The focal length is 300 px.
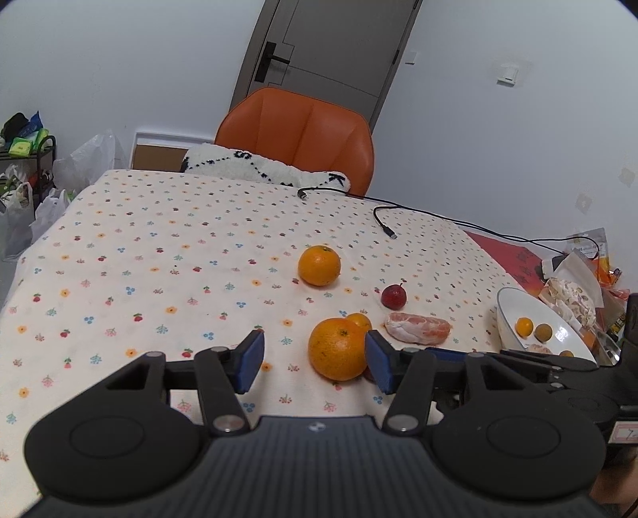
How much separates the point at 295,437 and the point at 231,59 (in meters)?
1.674

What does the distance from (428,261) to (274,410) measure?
1.081 feet

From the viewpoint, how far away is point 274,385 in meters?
0.176

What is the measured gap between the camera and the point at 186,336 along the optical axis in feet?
0.596

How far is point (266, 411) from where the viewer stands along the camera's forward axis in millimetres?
158

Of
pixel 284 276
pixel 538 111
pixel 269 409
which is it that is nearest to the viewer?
pixel 269 409

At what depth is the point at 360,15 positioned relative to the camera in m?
1.244

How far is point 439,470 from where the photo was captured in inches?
1.72

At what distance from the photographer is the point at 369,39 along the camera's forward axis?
4.450 ft

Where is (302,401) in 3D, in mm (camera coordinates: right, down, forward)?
(-9, 85, 172)

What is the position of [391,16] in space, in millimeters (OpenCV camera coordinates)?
(452, -1519, 1283)

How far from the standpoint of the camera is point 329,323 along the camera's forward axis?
0.194 m

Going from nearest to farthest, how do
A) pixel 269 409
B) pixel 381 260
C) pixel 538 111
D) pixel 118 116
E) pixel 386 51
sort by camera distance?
pixel 269 409 < pixel 381 260 < pixel 538 111 < pixel 118 116 < pixel 386 51

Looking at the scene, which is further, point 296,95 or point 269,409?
point 296,95

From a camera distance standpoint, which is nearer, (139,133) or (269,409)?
(269,409)

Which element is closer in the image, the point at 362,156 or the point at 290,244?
the point at 290,244

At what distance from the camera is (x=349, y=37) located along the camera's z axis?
4.330 ft

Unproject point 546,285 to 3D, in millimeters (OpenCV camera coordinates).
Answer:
(461, 39, 465)

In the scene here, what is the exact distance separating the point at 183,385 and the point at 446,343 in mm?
250

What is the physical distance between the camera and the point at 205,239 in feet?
0.930

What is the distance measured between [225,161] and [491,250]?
0.709 metres

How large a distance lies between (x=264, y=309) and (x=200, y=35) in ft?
5.166

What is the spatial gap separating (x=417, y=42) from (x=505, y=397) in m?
1.948
